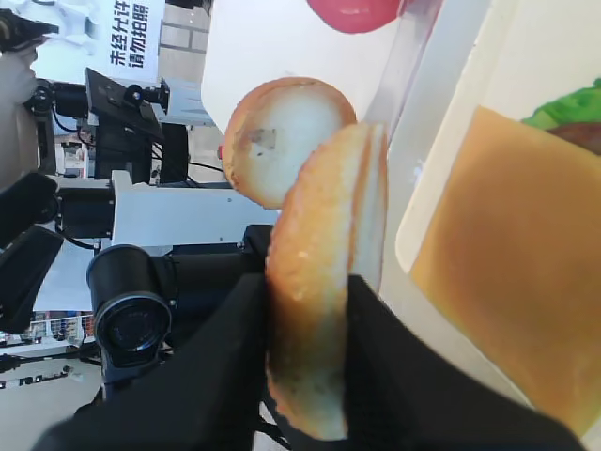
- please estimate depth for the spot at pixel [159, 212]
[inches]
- About 36.4 inches.
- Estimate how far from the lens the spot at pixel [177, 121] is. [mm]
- Maybe 1203 millimeters.
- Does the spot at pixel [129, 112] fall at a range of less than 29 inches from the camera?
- No.
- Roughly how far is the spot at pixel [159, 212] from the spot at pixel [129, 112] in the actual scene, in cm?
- Close to 30.6 centimeters.
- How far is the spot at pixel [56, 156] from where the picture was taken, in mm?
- Roughly 1420 millimeters.
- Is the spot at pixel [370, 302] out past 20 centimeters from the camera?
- No.
